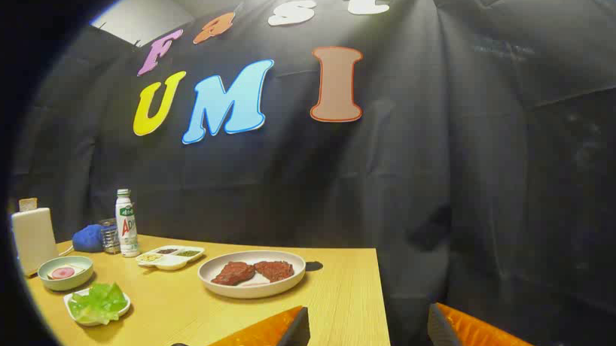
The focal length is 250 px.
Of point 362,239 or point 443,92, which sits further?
point 362,239

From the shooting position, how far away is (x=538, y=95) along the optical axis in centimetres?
34.9

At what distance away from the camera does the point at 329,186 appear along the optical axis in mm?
685

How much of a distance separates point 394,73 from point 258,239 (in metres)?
0.688

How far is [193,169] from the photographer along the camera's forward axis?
83.1 centimetres

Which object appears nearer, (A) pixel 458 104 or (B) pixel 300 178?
(A) pixel 458 104

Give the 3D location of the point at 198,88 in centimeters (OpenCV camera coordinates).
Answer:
(-46.3, -40.2, 87.6)

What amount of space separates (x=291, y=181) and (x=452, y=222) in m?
0.479

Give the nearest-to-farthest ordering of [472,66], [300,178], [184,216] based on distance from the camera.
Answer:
[472,66], [300,178], [184,216]

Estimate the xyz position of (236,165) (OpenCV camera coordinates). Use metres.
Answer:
(-0.233, -0.033, 0.776)

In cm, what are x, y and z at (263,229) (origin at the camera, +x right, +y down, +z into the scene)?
(-14.1, 18.7, 72.6)

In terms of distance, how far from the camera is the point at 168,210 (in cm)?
85.8

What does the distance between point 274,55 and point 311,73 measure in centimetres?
18.9

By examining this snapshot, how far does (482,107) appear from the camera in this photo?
0.472 m

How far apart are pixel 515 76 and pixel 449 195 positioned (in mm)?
419

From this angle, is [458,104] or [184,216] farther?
[184,216]

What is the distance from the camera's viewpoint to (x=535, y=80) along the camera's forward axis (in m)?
0.350

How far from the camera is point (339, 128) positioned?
27.39 inches

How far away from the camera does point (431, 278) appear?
0.555 meters

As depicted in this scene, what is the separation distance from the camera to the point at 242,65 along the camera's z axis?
0.818m

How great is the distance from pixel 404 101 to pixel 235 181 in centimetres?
57.1

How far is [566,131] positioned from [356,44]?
2.171ft

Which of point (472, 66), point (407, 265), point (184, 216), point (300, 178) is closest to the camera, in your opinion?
point (472, 66)
